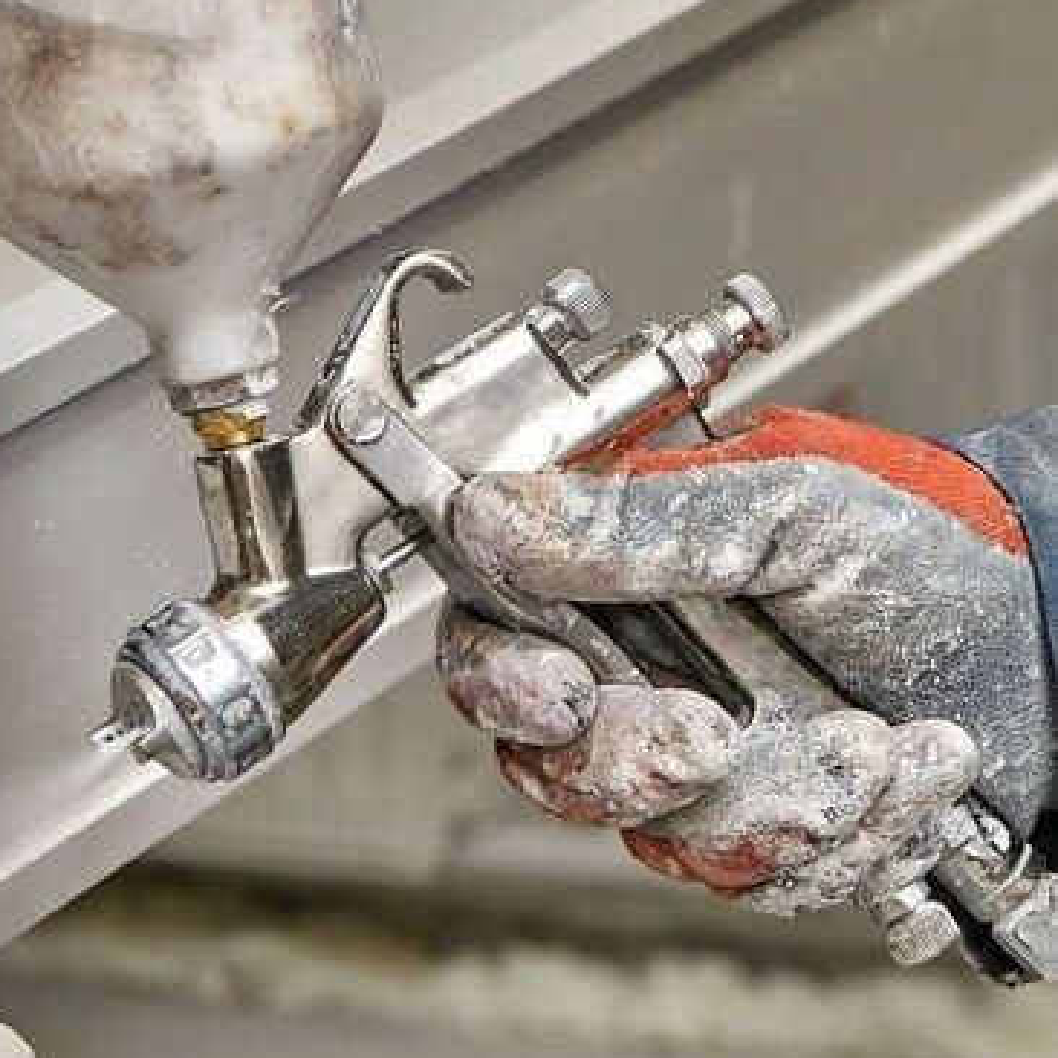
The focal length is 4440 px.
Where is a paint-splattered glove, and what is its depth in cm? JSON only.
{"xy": [833, 588], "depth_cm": 93.8}
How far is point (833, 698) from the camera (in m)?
0.961
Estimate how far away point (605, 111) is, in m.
1.311
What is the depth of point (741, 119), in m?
1.392
